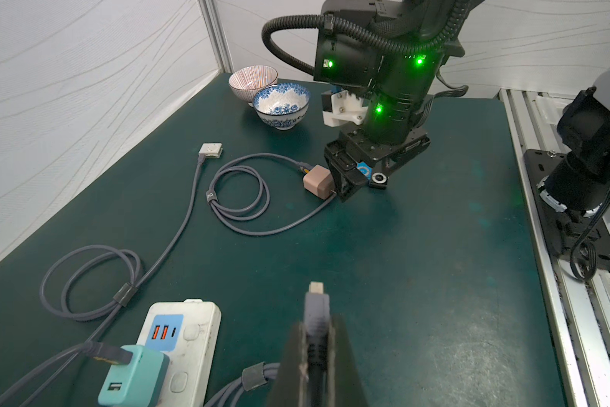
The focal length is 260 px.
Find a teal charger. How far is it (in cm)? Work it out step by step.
Location: (133, 384)
Edge pixels: (108, 371), (161, 387)
Size in pixels = √((161 − 108)² + (387 − 371)²) = 55 px
Physical size ≈ 4.8 cm
Distance from the camera = focal length × physical size ÷ size in pixels = 260 × 4.8 ÷ 55 = 22.7 cm
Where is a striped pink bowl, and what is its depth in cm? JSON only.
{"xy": [253, 78], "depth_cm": 62.6}
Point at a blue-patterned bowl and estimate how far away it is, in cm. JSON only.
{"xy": [281, 100], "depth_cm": 57.2}
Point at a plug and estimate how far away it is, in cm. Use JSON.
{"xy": [210, 150], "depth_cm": 50.8}
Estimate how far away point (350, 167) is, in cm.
31.0
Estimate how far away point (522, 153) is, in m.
0.450
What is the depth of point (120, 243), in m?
0.397
